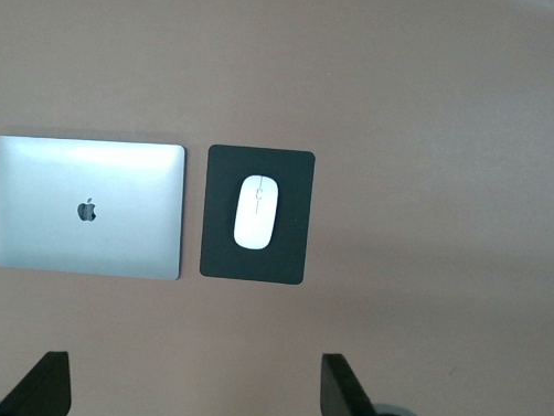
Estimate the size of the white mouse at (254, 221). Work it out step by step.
Actual size ≈ 11.3 cm
Opposite edges: (250, 249), (261, 176)
Size in the image = √((261 - 250)² + (249 - 176)²) = 74 px
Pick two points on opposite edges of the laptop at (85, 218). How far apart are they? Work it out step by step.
Actual size ≈ 21.0 cm
Opposite edges: (83, 271), (90, 140)
Size in the image = √((90 - 83)² + (271 - 140)²) = 131 px
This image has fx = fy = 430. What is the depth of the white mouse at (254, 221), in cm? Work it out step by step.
Depth = focal length × actual size / size in the image = 430 × 11.3 / 74 = 65.7 cm
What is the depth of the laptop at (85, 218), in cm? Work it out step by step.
Depth = focal length × actual size / size in the image = 430 × 21.0 / 131 = 68.9 cm
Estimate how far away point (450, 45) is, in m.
0.630
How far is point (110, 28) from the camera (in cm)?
65.5
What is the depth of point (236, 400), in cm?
70.3
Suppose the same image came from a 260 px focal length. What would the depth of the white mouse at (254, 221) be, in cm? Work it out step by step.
Depth = focal length × actual size / size in the image = 260 × 11.3 / 74 = 39.7 cm
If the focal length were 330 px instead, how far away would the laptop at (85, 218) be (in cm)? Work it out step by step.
Depth = focal length × actual size / size in the image = 330 × 21.0 / 131 = 52.9 cm
